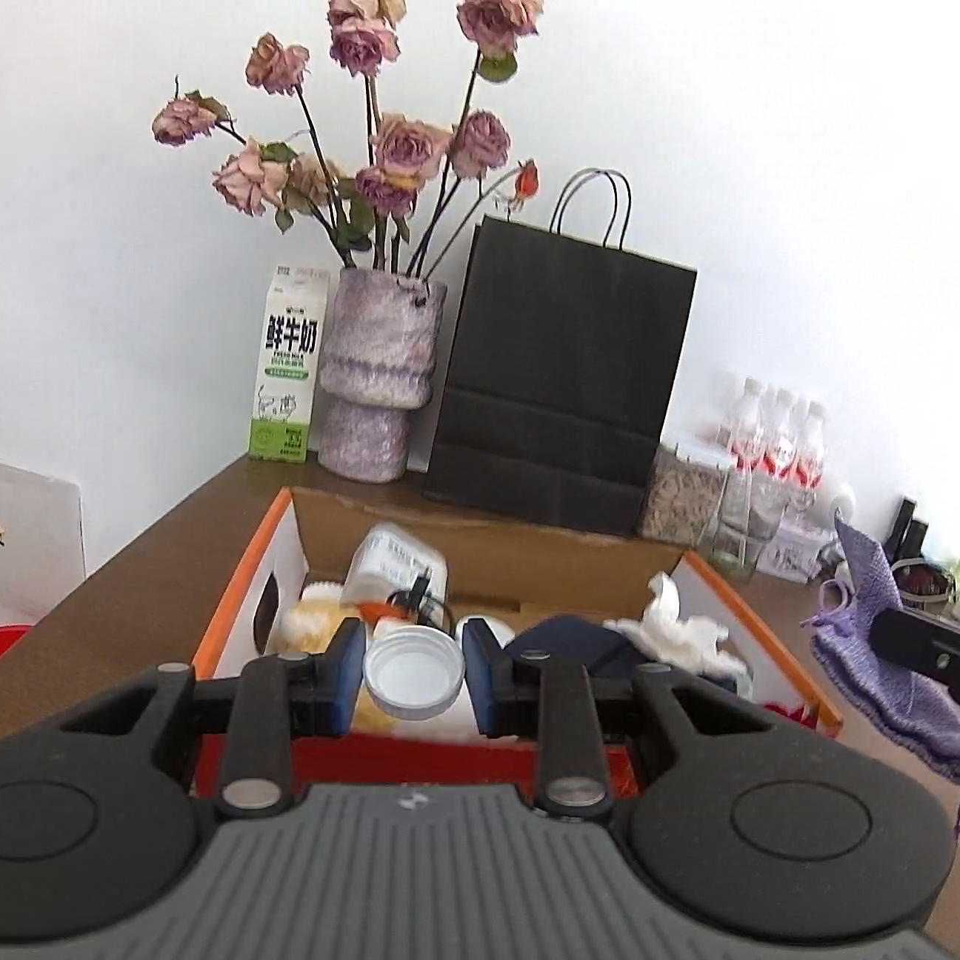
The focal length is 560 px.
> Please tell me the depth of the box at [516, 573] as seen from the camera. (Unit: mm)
431 mm
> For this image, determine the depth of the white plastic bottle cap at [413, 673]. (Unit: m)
0.130 m
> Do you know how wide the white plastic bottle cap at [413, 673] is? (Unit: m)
0.024 m
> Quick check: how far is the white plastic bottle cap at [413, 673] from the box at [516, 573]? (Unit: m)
0.312 m
